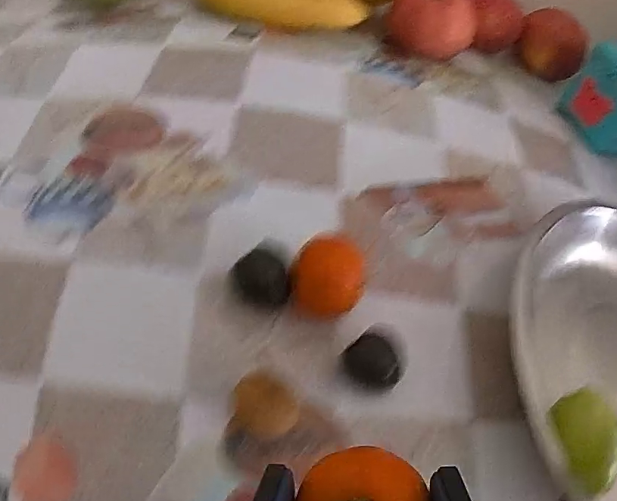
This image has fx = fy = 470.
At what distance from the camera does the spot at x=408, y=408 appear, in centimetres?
19.6 centimetres
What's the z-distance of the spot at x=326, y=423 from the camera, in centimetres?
18.6 centimetres
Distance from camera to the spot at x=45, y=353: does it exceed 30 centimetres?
no
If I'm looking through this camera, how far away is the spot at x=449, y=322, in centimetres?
22.5 centimetres
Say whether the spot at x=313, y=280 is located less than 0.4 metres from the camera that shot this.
yes
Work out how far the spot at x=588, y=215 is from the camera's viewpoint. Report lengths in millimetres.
255 millimetres
